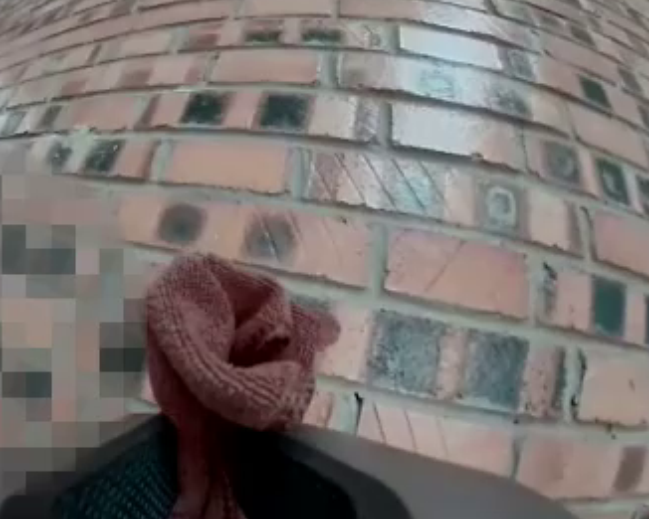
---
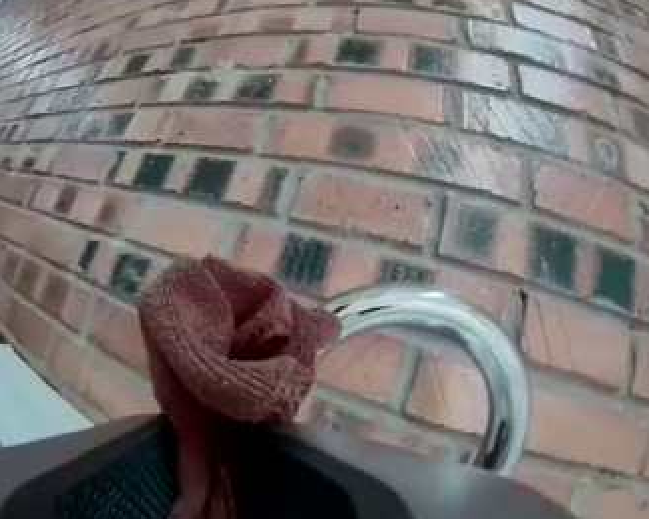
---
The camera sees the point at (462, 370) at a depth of 226 mm.
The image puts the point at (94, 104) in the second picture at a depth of 344 mm.
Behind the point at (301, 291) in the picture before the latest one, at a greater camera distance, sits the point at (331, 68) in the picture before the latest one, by 62 mm.
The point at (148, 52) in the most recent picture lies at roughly 358 mm from the camera.
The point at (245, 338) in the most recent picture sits 89 mm from the camera.
